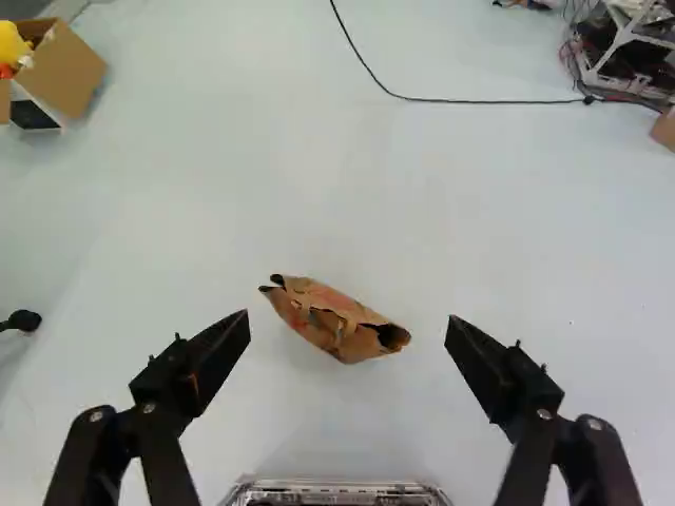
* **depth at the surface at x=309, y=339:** 31.9 in.
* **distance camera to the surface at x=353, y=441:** 29.3 in.
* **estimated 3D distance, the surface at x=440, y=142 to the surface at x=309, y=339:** 41.3 in.
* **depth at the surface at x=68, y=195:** 40.6 in.
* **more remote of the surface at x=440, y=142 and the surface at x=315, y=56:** The surface at x=315, y=56.
